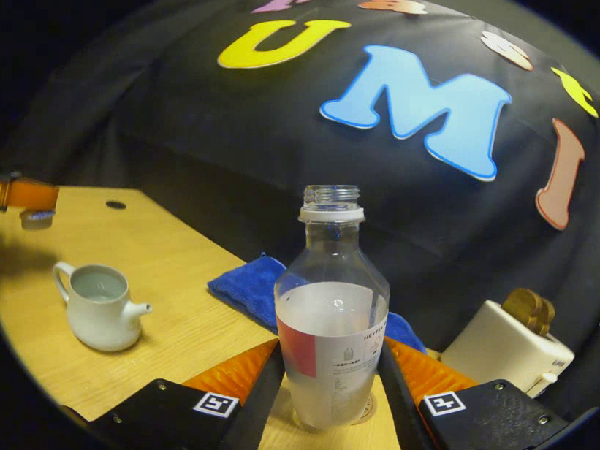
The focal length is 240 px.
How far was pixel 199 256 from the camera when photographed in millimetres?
428

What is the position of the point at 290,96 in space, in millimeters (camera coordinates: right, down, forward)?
(-29, -305, 417)

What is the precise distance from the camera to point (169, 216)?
553 mm

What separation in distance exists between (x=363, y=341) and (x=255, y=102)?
1.726 ft

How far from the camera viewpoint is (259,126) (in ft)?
1.442

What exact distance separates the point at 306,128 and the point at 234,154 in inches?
6.34

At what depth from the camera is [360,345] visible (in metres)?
0.085

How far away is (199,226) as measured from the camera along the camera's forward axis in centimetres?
50.9

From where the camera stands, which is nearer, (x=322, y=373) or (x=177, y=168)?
(x=322, y=373)

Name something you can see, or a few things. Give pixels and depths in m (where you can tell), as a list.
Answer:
- open teapot (98, 307)
- coaster (365, 414)
- wooden table (167, 266): 0.343 m
- water bottle (332, 318)

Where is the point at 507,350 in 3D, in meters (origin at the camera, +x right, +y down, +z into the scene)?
(0.244, 0.167, 0.150)

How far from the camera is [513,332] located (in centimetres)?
16.2

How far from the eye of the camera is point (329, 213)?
98 mm

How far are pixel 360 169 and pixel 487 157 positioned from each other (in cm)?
25.2

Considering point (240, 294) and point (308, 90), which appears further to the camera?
point (308, 90)

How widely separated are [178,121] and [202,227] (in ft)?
1.138

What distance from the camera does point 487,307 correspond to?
25.7 cm
